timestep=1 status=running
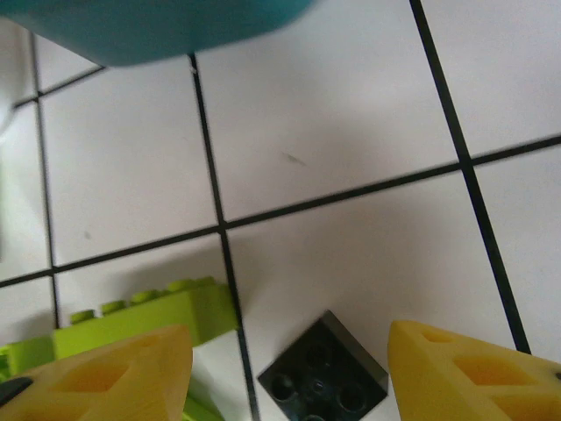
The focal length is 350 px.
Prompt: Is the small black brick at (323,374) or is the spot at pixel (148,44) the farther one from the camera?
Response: The spot at pixel (148,44)

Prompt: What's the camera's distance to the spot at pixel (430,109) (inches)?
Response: Around 5.1 inches

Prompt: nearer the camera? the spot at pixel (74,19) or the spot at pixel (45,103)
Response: The spot at pixel (74,19)

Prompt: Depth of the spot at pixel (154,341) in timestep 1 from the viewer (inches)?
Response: Around 3.1 inches

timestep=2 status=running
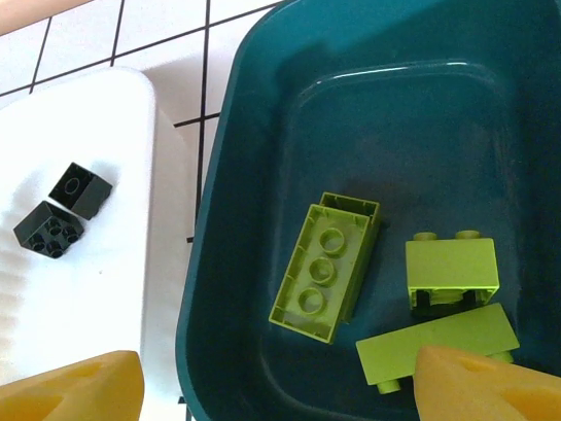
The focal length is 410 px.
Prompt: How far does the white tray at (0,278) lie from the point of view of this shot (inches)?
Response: Around 11.2 inches

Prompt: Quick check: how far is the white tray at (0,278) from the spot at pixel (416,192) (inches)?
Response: Around 11.5 inches

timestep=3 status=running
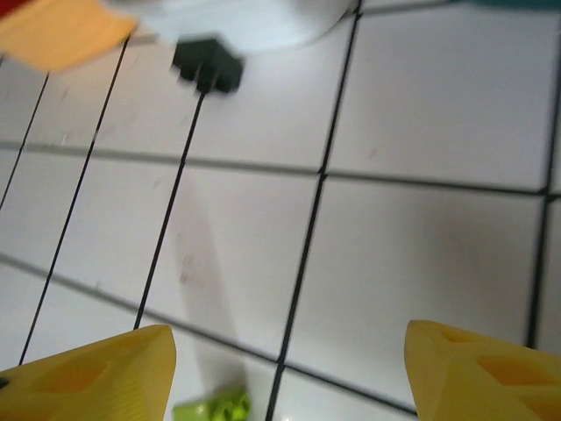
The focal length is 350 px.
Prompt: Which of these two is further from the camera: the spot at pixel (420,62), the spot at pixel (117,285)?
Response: The spot at pixel (117,285)

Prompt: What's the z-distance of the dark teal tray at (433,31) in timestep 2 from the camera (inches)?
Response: Around 9.6 inches

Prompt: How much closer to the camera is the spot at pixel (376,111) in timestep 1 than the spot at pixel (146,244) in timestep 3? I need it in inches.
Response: 3.6 inches

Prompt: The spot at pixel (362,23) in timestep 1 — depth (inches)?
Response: Around 5.6 inches

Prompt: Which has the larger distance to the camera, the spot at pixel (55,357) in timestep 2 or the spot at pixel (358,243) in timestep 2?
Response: The spot at pixel (55,357) in timestep 2

